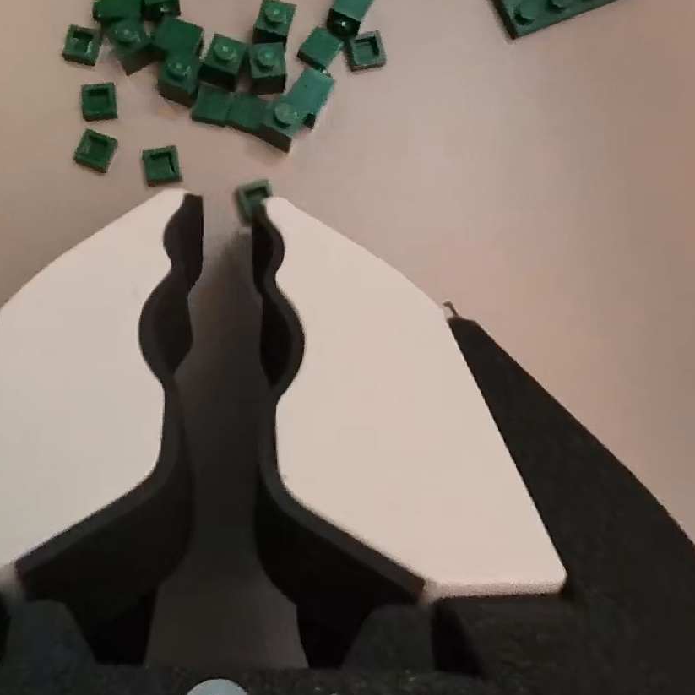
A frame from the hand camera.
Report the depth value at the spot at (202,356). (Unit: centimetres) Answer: 14.7 cm.
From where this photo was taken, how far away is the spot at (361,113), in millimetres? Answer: 155 mm.
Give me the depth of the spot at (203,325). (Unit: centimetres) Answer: 14.7 cm.
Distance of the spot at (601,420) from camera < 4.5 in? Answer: No.
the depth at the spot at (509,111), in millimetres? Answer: 161 mm.
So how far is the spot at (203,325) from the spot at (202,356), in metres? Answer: 0.007 m.
